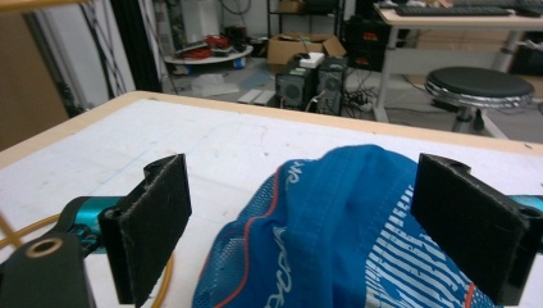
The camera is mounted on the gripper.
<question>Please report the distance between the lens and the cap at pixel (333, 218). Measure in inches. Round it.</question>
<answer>About 4 inches from the camera.</answer>
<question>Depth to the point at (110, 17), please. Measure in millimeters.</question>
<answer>I'd say 1153 millimeters.</answer>
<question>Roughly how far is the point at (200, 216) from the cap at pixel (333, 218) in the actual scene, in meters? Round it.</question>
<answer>About 0.17 meters.</answer>
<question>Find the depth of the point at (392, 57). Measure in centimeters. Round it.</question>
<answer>Roughly 161 centimeters.</answer>
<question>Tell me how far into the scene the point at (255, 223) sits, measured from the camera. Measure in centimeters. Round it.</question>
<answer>14 centimeters.</answer>
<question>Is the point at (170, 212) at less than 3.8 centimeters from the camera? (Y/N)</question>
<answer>N.</answer>
